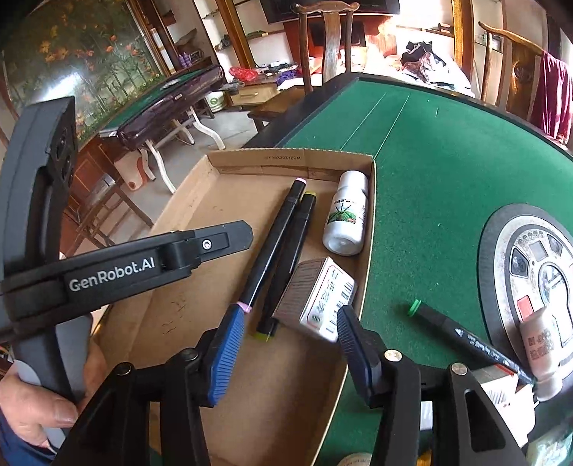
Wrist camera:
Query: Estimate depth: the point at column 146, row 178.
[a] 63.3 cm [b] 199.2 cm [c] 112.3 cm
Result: b
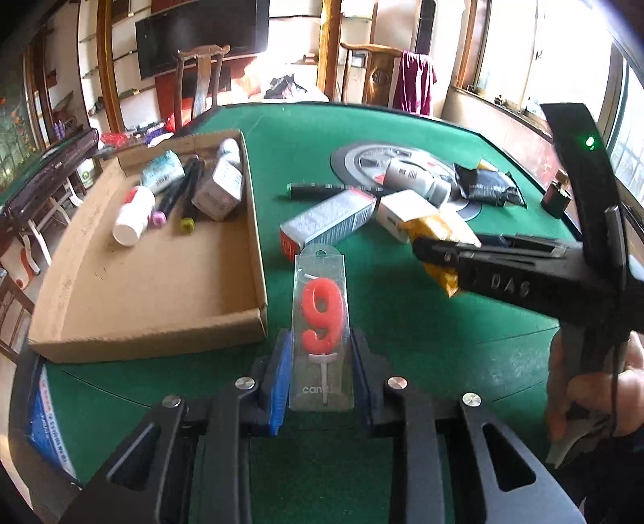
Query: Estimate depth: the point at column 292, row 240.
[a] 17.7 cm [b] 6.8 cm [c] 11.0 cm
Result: a
